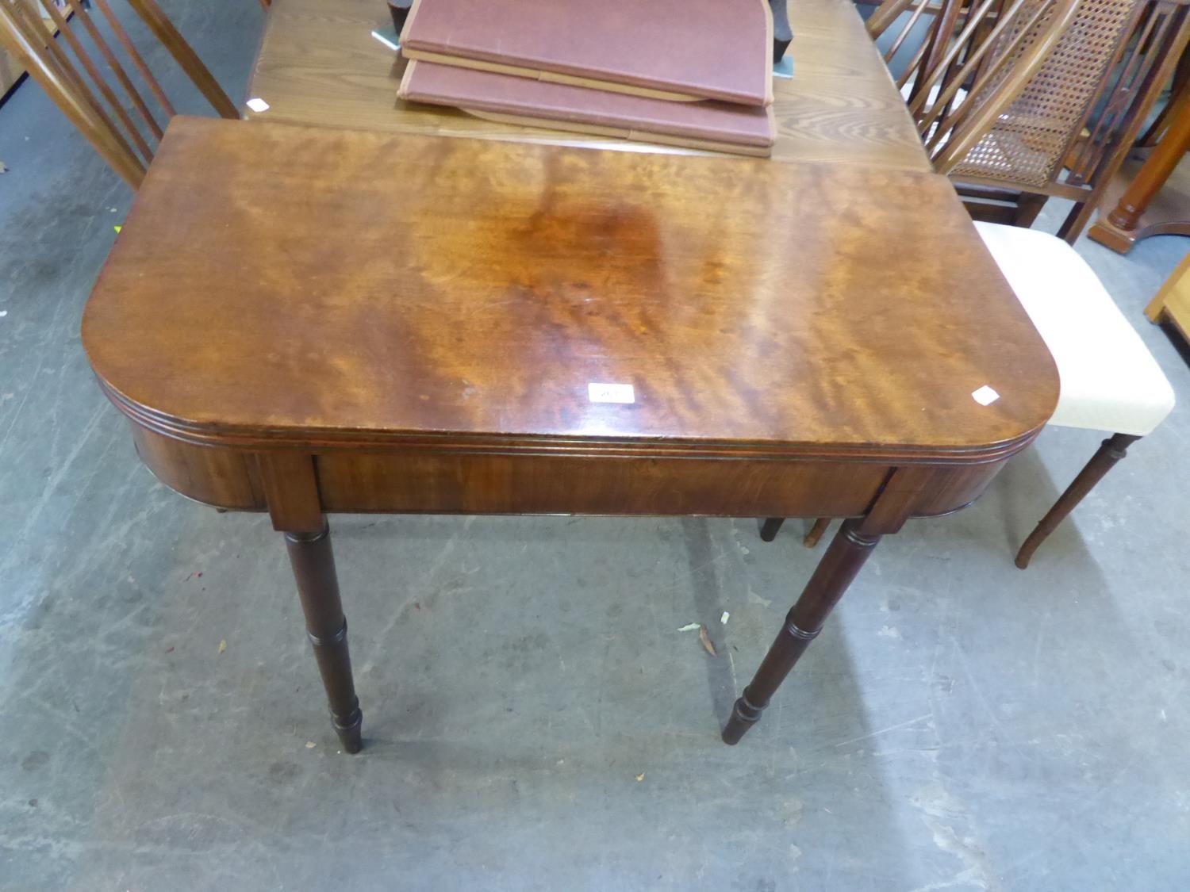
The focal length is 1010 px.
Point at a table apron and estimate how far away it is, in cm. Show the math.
Location: (561, 483)
Edges: (144, 459), (977, 495)
Apparent span = sqrt((977 - 144)**2 + (495 - 459)**2) = 834 px
True span ~ 79.5 cm
Depth = focal length * true span / apparent span = 1010 * 79.5 / 834 = 96.3 cm
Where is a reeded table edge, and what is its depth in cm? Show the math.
Location: (554, 446)
Edges: (104, 389), (1025, 446)
Apparent span = sqrt((1025 - 104)**2 + (446 - 389)**2) = 923 px
True span ~ 81.9 cm
Depth = focal length * true span / apparent span = 1010 * 81.9 / 923 = 89.6 cm
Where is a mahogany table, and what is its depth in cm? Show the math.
Location: (554, 346)
Edges: (90, 318), (1053, 375)
Apparent span = sqrt((1053 - 90)**2 + (375 - 318)**2) = 965 px
True span ~ 94.1 cm
Depth = focal length * true span / apparent span = 1010 * 94.1 / 965 = 98.5 cm
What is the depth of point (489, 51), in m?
1.262
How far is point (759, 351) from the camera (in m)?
0.982
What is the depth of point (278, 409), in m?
0.873
